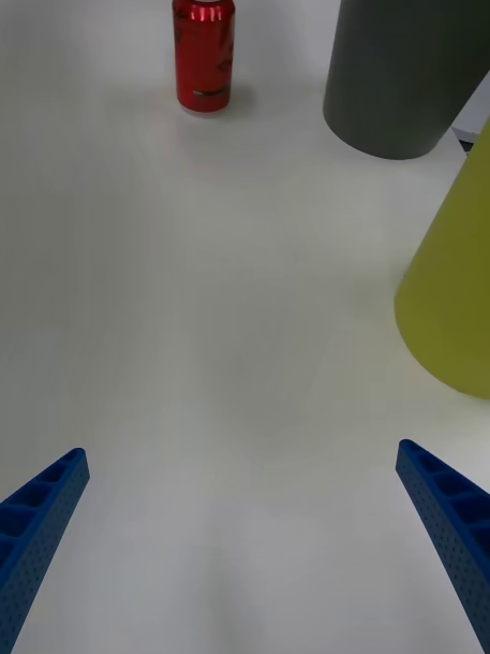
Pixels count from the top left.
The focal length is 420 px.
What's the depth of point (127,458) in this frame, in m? 0.299 metres
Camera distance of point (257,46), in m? 0.597 metres
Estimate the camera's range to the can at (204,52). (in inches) 17.4 inches
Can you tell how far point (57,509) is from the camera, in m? 0.124 metres
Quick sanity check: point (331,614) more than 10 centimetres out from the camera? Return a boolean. true
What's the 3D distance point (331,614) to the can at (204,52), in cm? 51.6 centimetres
